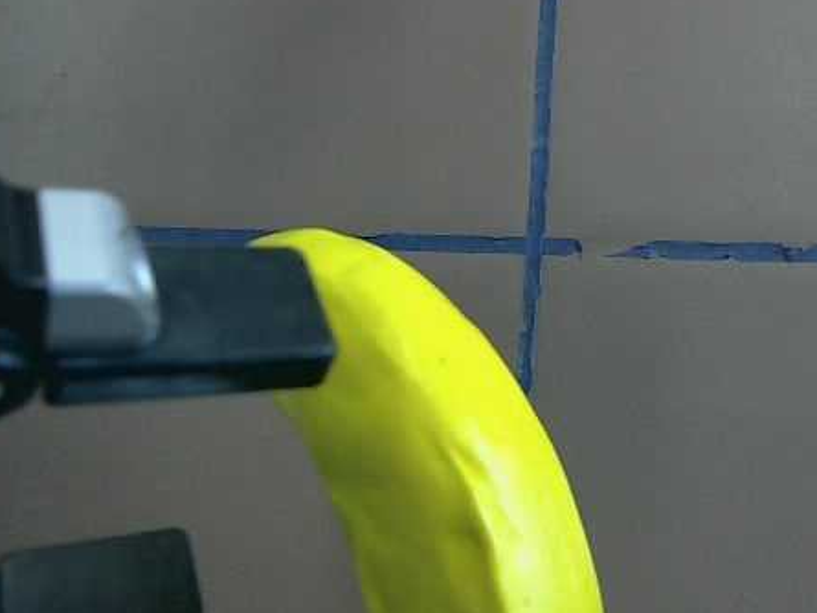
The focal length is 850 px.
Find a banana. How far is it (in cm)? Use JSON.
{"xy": [434, 457], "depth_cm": 12.9}
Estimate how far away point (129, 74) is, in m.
0.555
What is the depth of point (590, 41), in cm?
48.4
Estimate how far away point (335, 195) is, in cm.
49.4
